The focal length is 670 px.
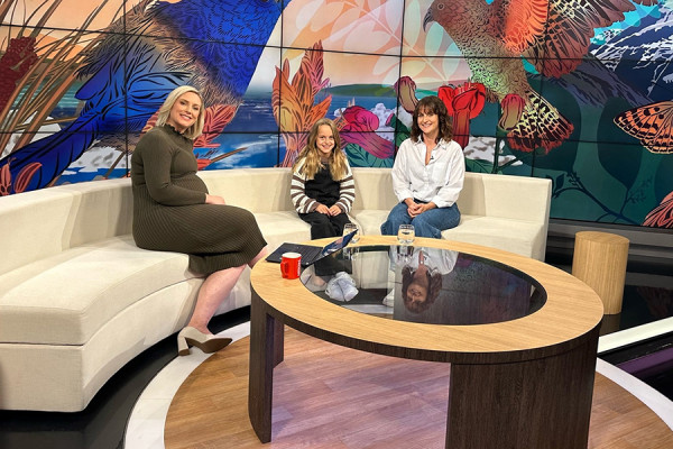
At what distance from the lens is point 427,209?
486cm

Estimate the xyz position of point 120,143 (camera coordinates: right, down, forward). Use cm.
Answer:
(-184, -69, 572)

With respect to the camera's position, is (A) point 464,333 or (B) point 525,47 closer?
(A) point 464,333

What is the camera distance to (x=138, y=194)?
12.5 ft

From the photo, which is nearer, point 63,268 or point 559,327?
point 559,327

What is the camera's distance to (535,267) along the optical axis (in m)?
3.18

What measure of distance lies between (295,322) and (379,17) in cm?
492

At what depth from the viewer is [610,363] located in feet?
11.8

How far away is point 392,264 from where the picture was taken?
322 cm

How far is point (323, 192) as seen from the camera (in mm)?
4820

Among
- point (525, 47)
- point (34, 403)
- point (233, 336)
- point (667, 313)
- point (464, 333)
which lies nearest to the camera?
point (464, 333)

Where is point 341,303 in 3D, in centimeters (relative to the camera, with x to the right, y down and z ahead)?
(2, 31, 265)

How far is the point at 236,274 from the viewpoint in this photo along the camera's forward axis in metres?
3.83

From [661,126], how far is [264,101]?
3.59m

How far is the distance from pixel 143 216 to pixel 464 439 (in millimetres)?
2287

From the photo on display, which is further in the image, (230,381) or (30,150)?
(30,150)

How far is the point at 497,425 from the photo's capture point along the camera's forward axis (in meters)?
2.23

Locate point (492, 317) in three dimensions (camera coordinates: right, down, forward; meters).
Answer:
(0.59, 0.35, 2.52)

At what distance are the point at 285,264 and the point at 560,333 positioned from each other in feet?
3.75

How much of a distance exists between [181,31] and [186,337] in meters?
3.34

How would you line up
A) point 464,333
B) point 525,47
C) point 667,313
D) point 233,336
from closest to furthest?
point 464,333, point 233,336, point 667,313, point 525,47

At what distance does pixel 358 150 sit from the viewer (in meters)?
6.98

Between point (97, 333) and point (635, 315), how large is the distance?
132 inches
